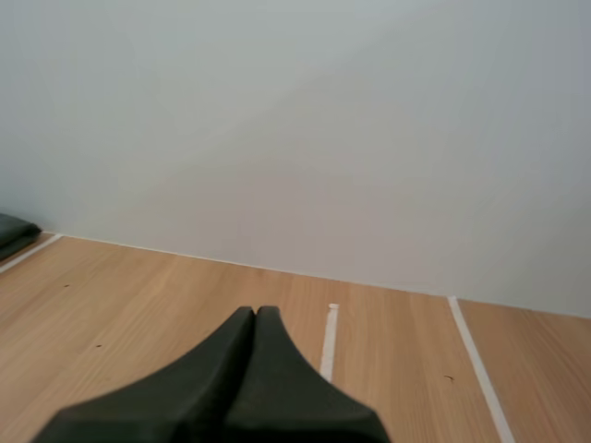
From the towel seen at (14,234) to the board seen at (296,138) it is 42 cm.
As for the spot at pixel (546,106) and the towel seen at (14,234), the farther away is the towel seen at (14,234).
Seen from the camera, the board seen at (296,138) lies at a depth of 45 cm.
The z-distance from the camera to the spot at pixel (330,311) is 46 cm.
Relative to the camera, the spot at pixel (541,117) sits at a depth of 39 cm.
Between the spot at pixel (363,33) and the spot at pixel (482,344), the distance is 38 cm.
